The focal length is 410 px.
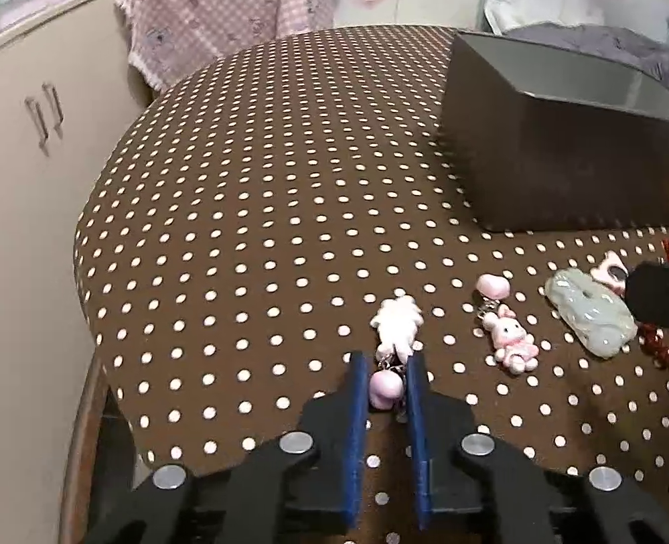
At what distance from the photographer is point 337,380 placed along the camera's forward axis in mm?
128

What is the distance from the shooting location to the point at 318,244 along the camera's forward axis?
17.0 centimetres

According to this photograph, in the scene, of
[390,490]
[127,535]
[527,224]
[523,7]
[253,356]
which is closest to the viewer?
[127,535]

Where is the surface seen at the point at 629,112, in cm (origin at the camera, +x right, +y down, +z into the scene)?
(12.0, -6.7, 13.0)

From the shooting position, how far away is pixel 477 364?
0.429 ft

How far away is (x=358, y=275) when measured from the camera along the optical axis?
0.159m

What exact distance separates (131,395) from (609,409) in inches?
6.42

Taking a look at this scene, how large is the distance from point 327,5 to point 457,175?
1.397 metres

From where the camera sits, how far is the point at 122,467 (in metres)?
0.753

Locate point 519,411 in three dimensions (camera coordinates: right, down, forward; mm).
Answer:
(58, 45, 118)

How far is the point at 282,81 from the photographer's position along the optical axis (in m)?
0.297

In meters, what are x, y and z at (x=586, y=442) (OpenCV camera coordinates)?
(0.079, 0.056, 0.107)

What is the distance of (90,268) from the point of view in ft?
0.534

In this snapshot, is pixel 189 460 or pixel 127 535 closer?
pixel 127 535

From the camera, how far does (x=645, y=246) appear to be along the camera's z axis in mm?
171

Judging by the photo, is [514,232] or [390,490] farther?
[514,232]

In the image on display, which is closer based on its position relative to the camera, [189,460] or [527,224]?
[189,460]

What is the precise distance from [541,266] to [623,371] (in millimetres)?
59

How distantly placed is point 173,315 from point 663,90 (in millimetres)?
295

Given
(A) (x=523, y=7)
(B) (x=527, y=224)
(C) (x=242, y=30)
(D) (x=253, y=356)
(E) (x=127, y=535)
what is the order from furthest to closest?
(A) (x=523, y=7), (C) (x=242, y=30), (B) (x=527, y=224), (D) (x=253, y=356), (E) (x=127, y=535)

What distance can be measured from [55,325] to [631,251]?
2.958ft

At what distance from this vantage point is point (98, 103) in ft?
2.653

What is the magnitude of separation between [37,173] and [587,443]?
2.816 feet
